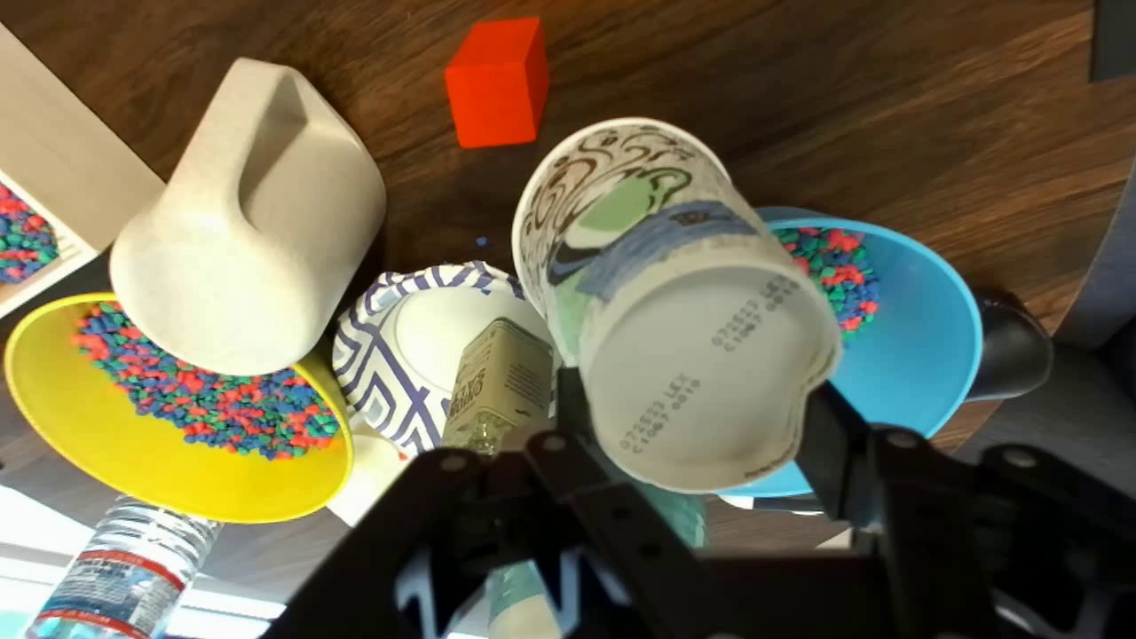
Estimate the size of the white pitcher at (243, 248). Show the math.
Physical size ~ 12.4 cm
Opposite edges: (174, 354), (335, 112)
Apparent size = sqrt((335 - 174)**2 + (354 - 112)**2) = 291 px
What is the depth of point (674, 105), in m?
0.293
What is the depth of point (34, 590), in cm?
89.2
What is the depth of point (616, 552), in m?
0.088
